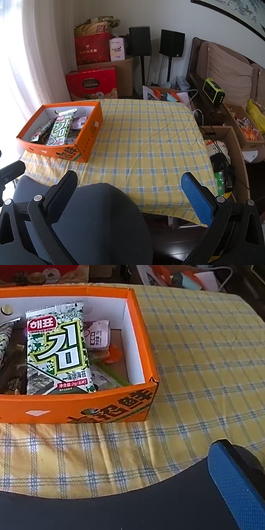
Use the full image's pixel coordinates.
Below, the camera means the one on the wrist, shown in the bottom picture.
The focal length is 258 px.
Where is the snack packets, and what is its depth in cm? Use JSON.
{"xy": [57, 353], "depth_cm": 29.4}
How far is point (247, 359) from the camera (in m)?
0.387
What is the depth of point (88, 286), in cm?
34.7
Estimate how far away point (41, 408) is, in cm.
23.9
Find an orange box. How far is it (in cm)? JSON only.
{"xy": [40, 409], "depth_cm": 24.1}
